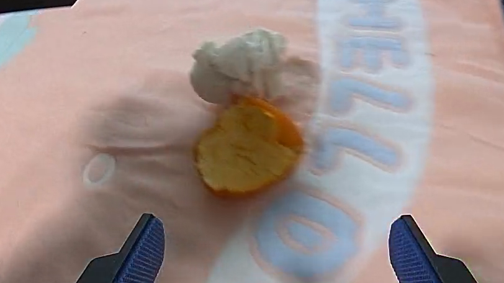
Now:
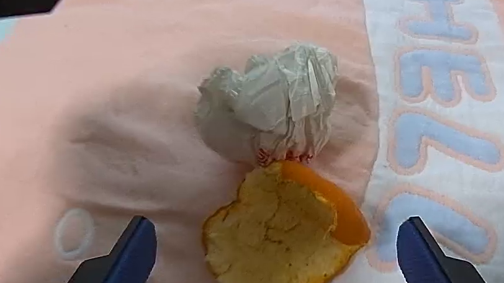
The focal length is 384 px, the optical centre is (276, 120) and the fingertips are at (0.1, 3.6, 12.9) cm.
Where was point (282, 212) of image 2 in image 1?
[247, 137]
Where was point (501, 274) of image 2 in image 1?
[408, 178]
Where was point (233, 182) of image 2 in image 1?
[214, 115]
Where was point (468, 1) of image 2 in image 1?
[400, 1]
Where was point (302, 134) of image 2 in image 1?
[260, 83]
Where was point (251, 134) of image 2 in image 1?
[226, 82]
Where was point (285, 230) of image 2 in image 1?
[249, 149]
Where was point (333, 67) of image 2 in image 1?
[281, 42]
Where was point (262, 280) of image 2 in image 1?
[233, 177]
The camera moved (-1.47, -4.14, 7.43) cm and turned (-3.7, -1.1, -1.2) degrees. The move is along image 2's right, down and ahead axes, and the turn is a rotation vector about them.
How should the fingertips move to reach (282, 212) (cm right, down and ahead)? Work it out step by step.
Match in image 1: (247, 137)
Lens distortion: small
With the camera's turn undone = (247, 137) rotated by (3.7, 1.1, 1.2) degrees = (254, 112)
Disparity in y = 112 - 212 = -100 px
Pixels from centre = 112 - 120 = -8 px
Depth = (focal length * move down - pixels from centre * move ahead) / disparity = (384 * (-4.14) - (-8) * 7.43) / (-100) = (-1589.76 - (-59.44)) / (-100) = -1530.32 / (-100) = 15.3 cm
Right of the camera = (x - centre x) * depth / focal length = (282 - 276) * 15.3 / 384 = 0.2 cm
Down from the camera = (y - centre y) * depth / focal length = (212 - 120) * 15.3 / 384 = 3.7 cm
Offset = (right, down, depth) - fingertips = (0.2, 3.7, 15.3) - (0.1, 3.6, 12.9) = (0.1, 0.1, 2.4) cm
Between the fingers? no
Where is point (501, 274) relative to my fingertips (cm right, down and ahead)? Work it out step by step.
Match in image 1: (408, 178)
Lens distortion: too large to triangulate
Depth by eye ~ 12.5 cm
Right of the camera ~ 9.0 cm
Down from the camera ~ 6.1 cm
Offset = (right, down, depth) - fingertips = (9.0, 6.1, 12.5) - (0.1, 3.6, 12.9) = (8.9, 2.5, -0.4) cm
Between the fingers? no
